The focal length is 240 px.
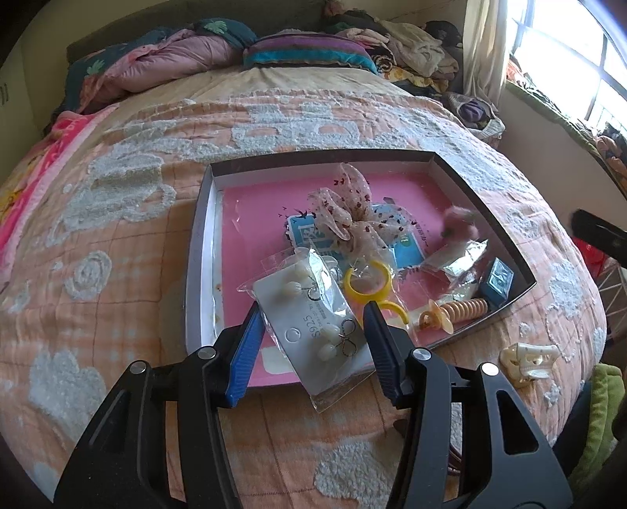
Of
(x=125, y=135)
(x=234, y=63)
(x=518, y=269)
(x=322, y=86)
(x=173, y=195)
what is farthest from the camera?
(x=234, y=63)

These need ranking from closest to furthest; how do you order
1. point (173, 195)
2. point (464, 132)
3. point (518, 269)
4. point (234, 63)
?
point (518, 269) → point (173, 195) → point (464, 132) → point (234, 63)

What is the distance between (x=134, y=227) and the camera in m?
0.22

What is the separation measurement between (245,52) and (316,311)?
113.4 centimetres

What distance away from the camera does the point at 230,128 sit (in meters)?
0.37

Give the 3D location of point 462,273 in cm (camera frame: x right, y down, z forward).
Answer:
(13.4, 2.1, 18.7)

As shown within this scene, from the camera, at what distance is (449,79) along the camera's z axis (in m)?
1.19

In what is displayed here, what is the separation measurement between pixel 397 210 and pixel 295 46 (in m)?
1.00

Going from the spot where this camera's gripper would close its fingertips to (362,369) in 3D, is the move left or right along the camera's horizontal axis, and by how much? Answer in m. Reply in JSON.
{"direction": "right", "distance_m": 0.024}

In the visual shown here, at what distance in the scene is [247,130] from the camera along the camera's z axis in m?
0.37

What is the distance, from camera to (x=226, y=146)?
0.33m

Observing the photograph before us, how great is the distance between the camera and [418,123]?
0.47 metres

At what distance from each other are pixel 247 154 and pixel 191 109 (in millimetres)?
268

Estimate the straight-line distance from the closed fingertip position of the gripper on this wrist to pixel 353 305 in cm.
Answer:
5.3

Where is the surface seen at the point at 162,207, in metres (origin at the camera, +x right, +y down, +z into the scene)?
(-0.178, -0.050, 0.242)

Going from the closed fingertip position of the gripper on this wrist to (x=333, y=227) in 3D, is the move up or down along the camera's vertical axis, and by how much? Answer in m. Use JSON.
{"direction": "up", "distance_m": 0.052}

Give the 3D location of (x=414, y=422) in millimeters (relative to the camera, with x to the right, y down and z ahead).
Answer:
(27, 46, 48)

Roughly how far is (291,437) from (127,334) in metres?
0.15

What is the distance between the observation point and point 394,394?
2.49 inches

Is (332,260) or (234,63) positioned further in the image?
(234,63)

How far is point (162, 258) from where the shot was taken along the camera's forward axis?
0.20m

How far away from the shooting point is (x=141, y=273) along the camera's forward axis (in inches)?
7.32

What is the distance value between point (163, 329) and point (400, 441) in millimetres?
197

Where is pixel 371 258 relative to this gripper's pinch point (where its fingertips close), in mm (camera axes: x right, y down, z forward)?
(46, -28, 57)

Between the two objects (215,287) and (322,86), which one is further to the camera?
(322,86)

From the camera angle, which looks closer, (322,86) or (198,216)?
(198,216)

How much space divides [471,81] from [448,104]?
1.239 feet
